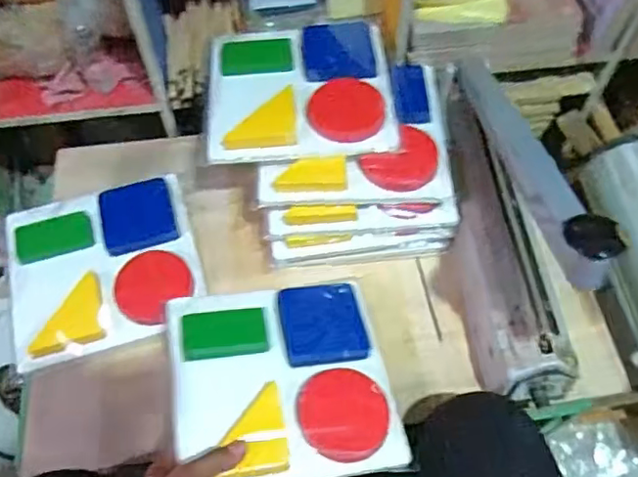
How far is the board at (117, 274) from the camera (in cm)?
66.7
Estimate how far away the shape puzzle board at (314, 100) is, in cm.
68.1
